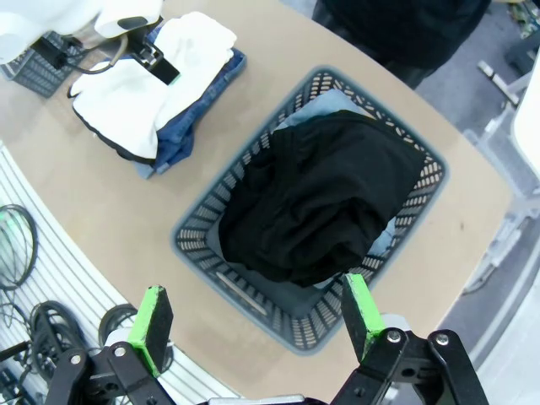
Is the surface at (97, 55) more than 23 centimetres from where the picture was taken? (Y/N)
Y
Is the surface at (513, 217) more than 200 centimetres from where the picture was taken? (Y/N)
N
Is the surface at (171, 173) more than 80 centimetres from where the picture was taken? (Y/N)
N
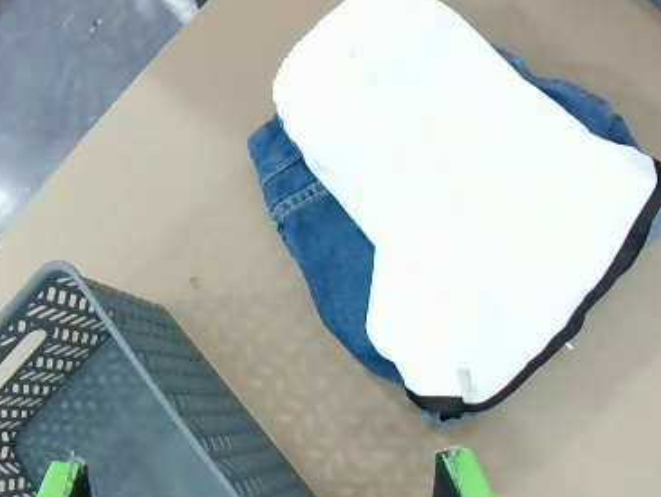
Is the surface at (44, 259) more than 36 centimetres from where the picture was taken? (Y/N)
Y
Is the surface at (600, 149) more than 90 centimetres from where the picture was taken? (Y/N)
N
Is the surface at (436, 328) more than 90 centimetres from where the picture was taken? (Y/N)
N
